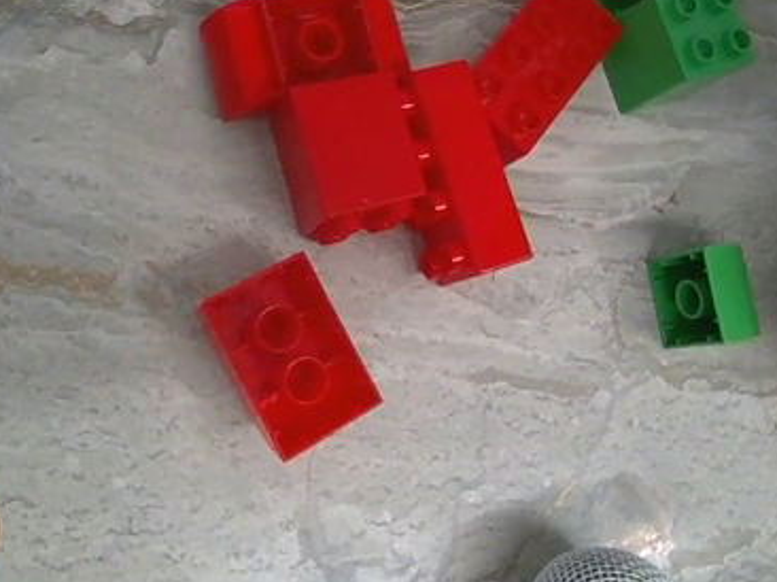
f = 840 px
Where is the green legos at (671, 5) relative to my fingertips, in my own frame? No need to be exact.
Right: 9 centimetres, up: 1 centimetre, forward: 21 centimetres

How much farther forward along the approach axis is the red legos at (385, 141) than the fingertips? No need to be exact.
Approximately 15 centimetres

